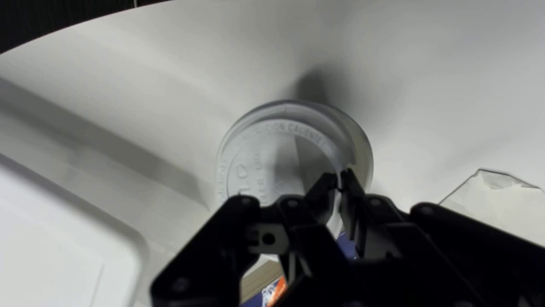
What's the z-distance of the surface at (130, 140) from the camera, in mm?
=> 320 mm
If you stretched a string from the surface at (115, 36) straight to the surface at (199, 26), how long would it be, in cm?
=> 8.6 cm
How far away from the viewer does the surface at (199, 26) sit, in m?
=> 0.290 m
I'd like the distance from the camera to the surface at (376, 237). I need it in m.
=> 0.112 m
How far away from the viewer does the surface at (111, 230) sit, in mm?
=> 204 mm
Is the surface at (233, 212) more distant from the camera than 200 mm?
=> no
